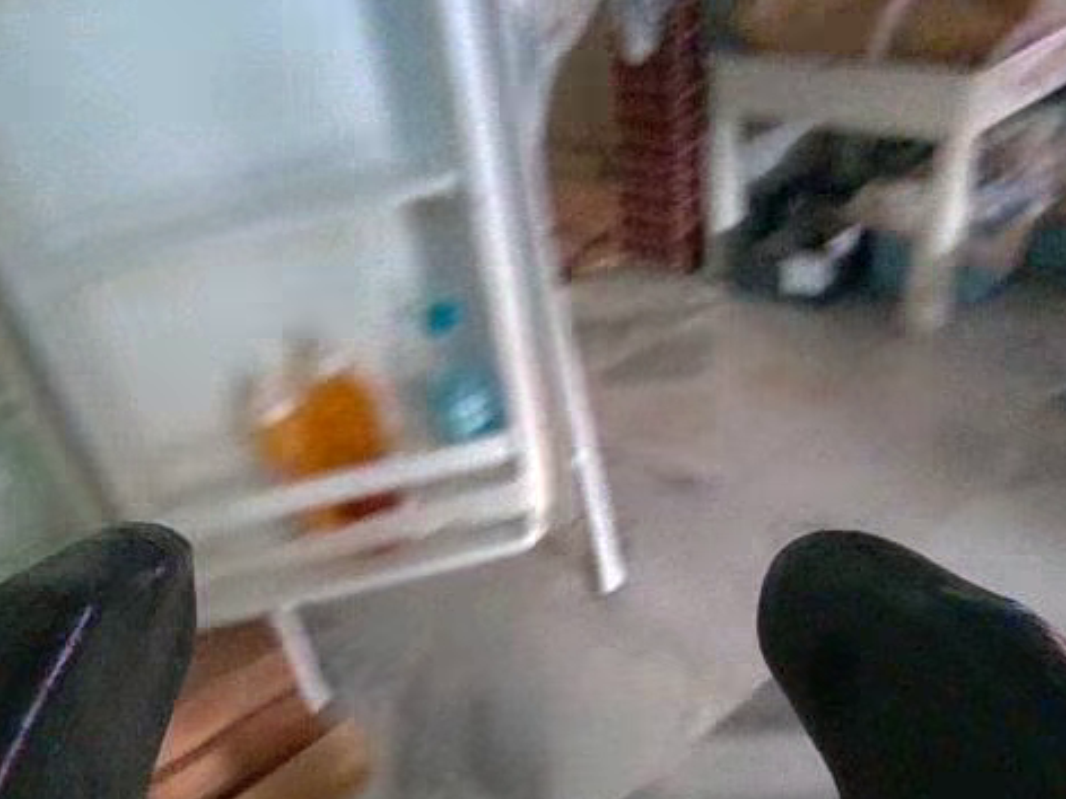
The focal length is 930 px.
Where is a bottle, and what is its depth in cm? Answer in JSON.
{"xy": [464, 400], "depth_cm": 77.8}
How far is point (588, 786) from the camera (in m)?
0.977
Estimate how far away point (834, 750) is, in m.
0.090
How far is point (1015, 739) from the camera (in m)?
0.065
